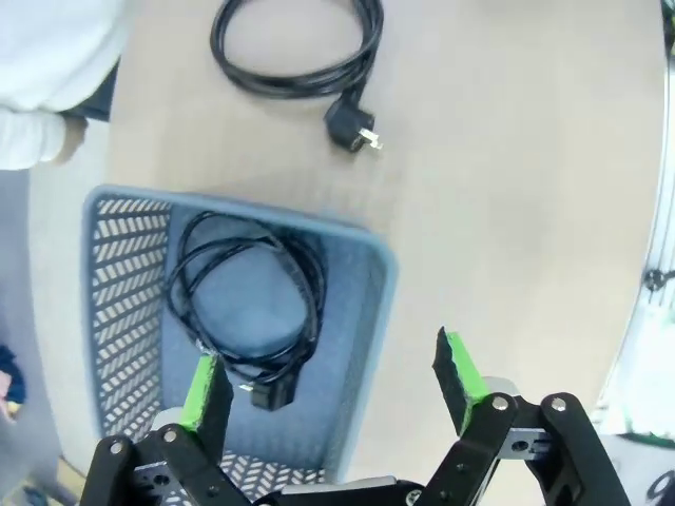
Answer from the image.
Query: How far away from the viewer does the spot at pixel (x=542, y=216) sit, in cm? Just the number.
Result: 32.8
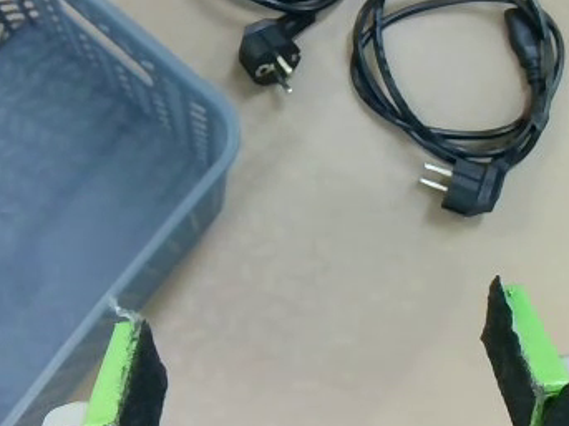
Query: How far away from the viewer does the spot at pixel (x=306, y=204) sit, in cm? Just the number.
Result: 39.1
